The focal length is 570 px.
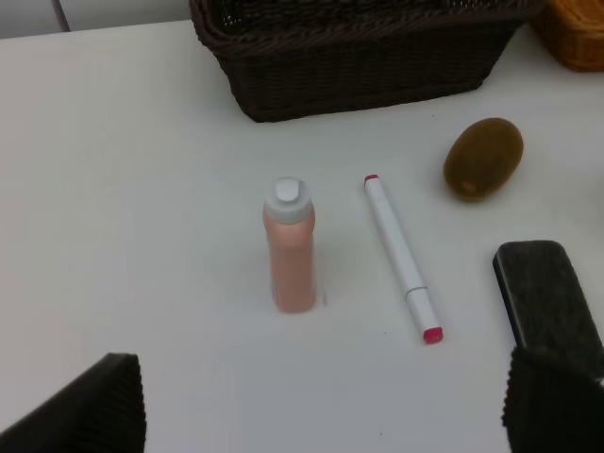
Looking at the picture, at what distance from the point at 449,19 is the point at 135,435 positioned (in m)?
0.445

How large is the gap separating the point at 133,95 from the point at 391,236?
0.304 meters

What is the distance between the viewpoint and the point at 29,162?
0.524 metres

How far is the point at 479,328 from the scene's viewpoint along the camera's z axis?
0.425 m

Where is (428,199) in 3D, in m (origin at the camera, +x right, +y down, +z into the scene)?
(0.106, -0.027, 0.498)

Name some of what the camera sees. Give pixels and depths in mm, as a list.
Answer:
- pink bottle (289, 248): 367 mm
- marker (401, 254): 444 mm

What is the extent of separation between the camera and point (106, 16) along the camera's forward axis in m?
0.673

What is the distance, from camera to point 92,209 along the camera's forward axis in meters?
0.493

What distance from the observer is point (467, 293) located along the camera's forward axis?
443mm

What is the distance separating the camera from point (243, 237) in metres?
0.475

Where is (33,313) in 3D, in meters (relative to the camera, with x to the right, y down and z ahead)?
(-0.205, 0.063, 0.434)

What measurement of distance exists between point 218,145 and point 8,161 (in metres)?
0.190

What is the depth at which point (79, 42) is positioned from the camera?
0.628 metres

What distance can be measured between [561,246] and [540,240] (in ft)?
0.051

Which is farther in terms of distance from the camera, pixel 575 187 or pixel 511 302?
pixel 575 187

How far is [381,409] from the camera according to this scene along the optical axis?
390 mm

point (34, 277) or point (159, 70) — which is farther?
point (159, 70)

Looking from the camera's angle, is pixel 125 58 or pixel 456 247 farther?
pixel 125 58
